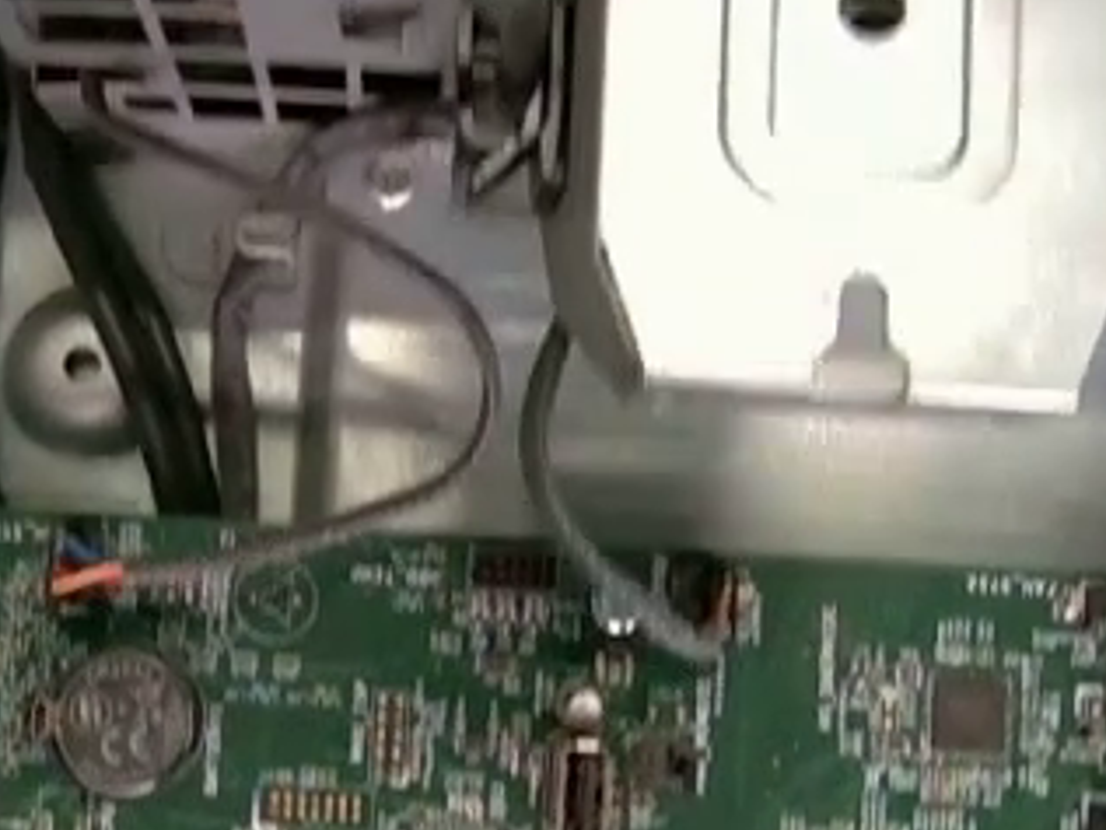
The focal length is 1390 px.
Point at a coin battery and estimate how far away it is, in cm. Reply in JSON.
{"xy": [124, 712], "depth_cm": 19.7}
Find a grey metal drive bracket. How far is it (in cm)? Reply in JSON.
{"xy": [852, 40], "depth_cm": 12.4}
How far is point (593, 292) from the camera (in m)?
0.130
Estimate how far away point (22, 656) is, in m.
0.205
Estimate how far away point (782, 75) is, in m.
0.124
